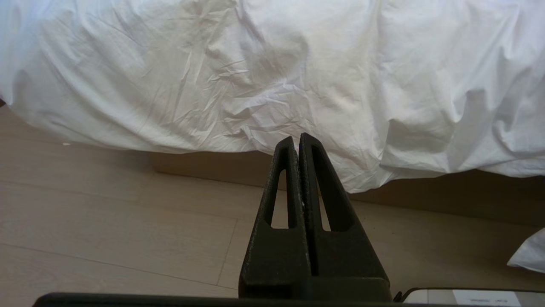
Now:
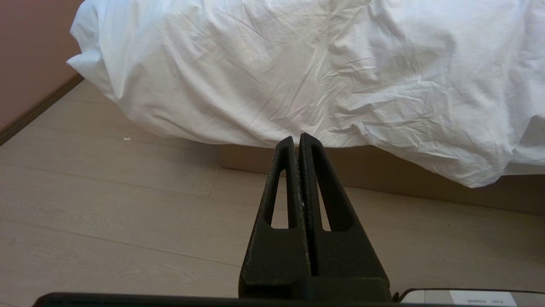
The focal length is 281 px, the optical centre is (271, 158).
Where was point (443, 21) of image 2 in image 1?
[297, 23]
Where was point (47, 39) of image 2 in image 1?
out of view
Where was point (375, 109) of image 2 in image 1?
[253, 113]
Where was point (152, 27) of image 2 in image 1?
[30, 32]
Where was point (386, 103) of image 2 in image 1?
[260, 107]
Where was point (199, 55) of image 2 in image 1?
[79, 60]
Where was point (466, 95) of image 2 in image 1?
[326, 98]
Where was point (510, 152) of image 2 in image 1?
[377, 156]
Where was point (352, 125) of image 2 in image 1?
[241, 130]
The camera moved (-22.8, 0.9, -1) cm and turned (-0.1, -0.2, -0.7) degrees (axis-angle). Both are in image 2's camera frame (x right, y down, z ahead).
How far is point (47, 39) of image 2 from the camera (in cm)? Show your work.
In image 1: out of view, so can't triangulate
Depth ≈ 123.6 cm
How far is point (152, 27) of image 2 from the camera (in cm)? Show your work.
In image 1: (30, 32)
Lens distortion: small
Without the rotation = (30, 32) rotated by (0.1, 0.2, 0.7) degrees = (33, 29)
Disparity in x = 33 − 152 = -119 px
Pixels from centre = 33 − 271 = -238 px
Depth = (focal length × move right − pixels from centre × move ahead) ÷ disparity = (281 × (-22.8) − (-238) × (-1)) ÷ (-119) = (-6406.8 − 238) ÷ (-119) = -6644.8 ÷ (-119) = 55.8 cm
